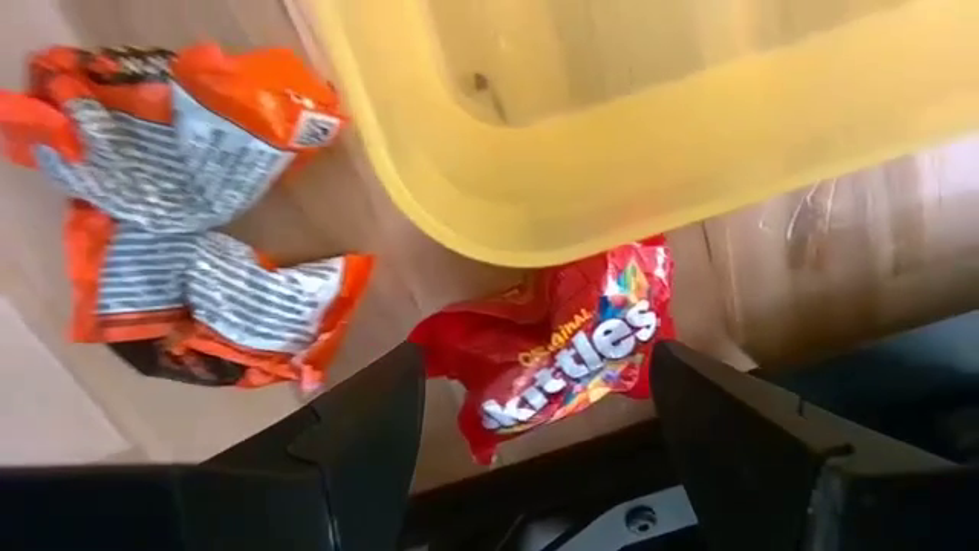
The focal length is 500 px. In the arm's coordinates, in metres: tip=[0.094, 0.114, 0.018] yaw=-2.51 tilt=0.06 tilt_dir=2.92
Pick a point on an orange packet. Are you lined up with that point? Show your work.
Orange packet: pixel (193, 207)
Spot straight below the gripper: (547, 359)
Error right in the image: about -0.076 m
Error up in the image: about 0.032 m
Image right, in the arm's axes = (cos(yaw), sin(yaw)) = (cos(-2.51), sin(-2.51)) = (-0.807, -0.590)
Image up, in the arm's axes = (-sin(yaw), cos(yaw)) = (0.590, -0.807)
Move = error right * image right + error up * image up = -0.076 * (-0.807, -0.590) + 0.032 * (0.590, -0.807) = (0.080, 0.019) m
Goal = tip + move = (0.094, 0.114) + (0.080, 0.019) = (0.174, 0.133) m
Length of the move = sqrt(0.080^2 + 0.019^2) = 0.082 m
Lined up (within 0.02 m)? 0.082 >= 0.02, so no
